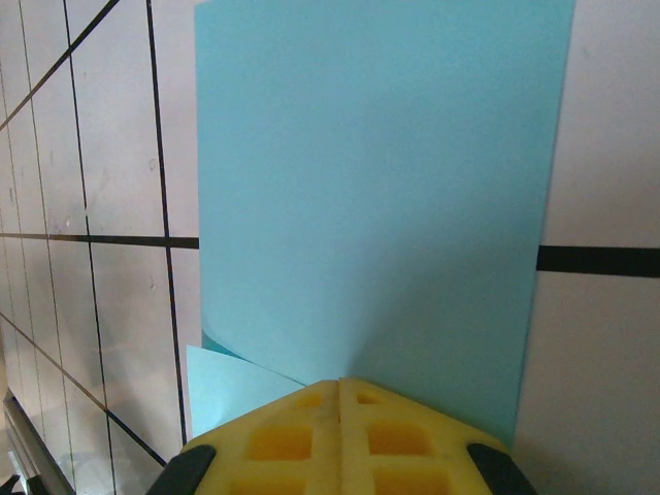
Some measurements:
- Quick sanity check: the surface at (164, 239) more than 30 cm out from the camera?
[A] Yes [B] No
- [B] No
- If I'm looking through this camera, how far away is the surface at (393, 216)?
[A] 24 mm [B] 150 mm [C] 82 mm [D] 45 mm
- [C] 82 mm
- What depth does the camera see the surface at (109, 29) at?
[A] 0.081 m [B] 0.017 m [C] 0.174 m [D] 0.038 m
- [C] 0.174 m
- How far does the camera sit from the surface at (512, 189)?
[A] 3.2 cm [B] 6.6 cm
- [B] 6.6 cm
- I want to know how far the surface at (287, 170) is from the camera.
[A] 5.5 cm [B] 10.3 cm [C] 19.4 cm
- [B] 10.3 cm
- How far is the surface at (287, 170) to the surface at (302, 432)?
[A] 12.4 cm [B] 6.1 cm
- [B] 6.1 cm
